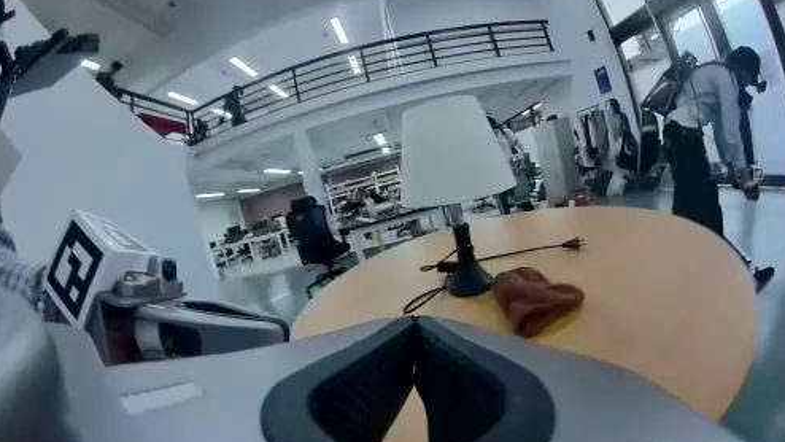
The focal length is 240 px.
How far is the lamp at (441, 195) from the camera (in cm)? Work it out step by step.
Physical span ≈ 14.4 cm
Edge pixels: (402, 195), (491, 195)
Span in the image = 491 - 402 = 89 px
Distance from the camera = focal length · physical span / span in the image = 240 · 14.4 / 89 = 38.8 cm
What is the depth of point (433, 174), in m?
0.369
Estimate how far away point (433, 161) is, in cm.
37.1
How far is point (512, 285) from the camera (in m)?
0.336
